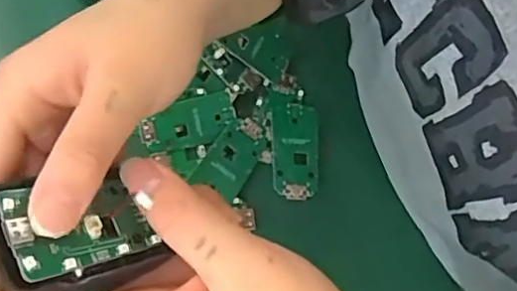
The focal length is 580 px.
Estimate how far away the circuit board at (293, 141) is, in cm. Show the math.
Edge pixels: (285, 94), (290, 200)
Physical size ~ 7.1 cm
Apparent size = sqrt((290 - 285)**2 + (200 - 94)**2) = 106 px
Depth = focal length * physical size / apparent size = 580 * 7.1 / 106 = 38.8 cm
